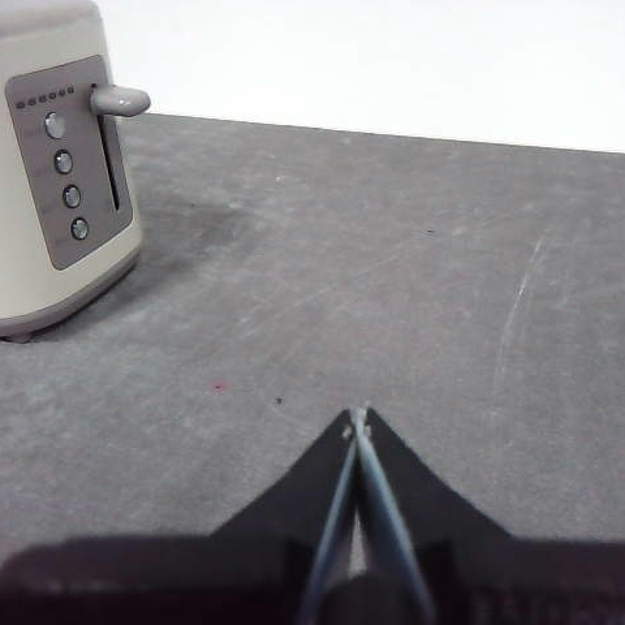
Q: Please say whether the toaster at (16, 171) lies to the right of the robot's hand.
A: No
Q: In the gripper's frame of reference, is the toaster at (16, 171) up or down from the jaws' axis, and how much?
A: A correction of 2.8 centimeters up.
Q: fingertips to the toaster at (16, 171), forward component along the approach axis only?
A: It's 21.4 centimeters.
